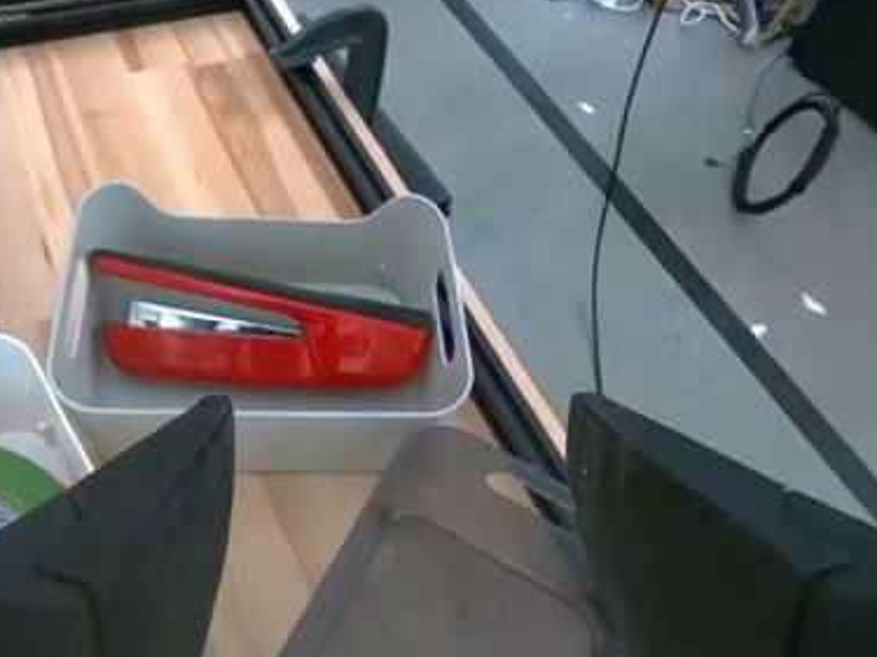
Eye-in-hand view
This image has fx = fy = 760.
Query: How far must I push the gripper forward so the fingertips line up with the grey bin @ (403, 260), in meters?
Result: 0.324 m
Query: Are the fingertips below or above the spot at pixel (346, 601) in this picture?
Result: above
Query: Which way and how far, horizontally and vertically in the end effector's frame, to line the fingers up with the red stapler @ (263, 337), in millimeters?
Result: 51 mm to the left, 107 mm down
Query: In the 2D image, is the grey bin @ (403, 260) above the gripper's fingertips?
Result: yes
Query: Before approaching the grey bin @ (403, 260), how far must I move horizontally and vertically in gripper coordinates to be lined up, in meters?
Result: 0.026 m to the right, 0.080 m down
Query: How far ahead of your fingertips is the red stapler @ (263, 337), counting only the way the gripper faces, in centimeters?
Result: 27.4 cm
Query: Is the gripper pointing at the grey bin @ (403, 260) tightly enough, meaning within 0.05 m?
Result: no
